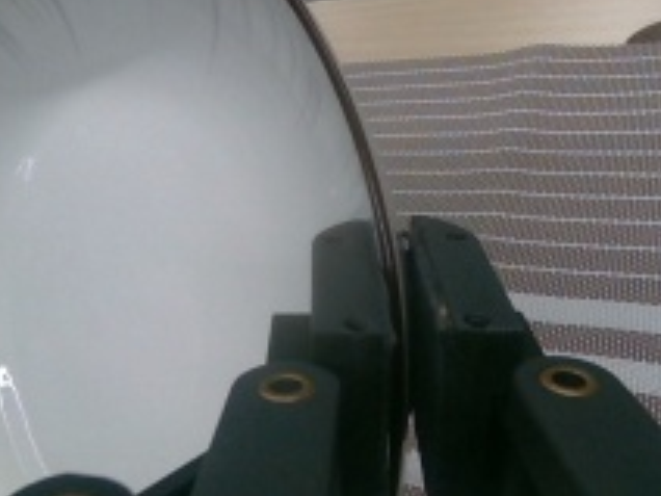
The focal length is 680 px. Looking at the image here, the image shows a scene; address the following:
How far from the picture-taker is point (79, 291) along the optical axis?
188 millimetres

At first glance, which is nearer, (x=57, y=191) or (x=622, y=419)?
(x=622, y=419)

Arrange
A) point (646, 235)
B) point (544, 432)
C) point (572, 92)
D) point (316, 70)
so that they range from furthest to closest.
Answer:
point (572, 92), point (646, 235), point (316, 70), point (544, 432)

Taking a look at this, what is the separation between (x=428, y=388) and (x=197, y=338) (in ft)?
0.335

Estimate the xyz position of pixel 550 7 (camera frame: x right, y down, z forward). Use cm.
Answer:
(12.0, -13.1, 36.5)

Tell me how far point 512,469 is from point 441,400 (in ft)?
0.034

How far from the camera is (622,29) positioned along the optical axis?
335 mm

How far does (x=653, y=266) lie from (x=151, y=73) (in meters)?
0.189

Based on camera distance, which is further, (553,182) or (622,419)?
(553,182)

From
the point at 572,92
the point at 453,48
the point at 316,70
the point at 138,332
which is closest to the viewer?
the point at 316,70

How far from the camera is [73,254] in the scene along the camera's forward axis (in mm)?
188

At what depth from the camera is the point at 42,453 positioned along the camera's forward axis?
7.54 inches

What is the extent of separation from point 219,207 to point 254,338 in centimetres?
3.3

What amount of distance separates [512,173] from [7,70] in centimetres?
20.7

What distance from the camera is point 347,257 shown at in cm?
9.7

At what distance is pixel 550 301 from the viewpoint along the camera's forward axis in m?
0.253

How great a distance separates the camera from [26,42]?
0.565ft

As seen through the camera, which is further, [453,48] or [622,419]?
[453,48]

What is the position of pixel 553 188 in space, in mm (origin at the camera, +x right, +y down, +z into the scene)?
(94, -25, 287)

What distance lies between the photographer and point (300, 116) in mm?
139

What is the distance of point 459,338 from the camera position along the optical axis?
0.247 feet

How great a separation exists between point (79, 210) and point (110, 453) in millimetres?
67

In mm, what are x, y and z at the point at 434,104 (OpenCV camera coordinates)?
(54, -74, 346)
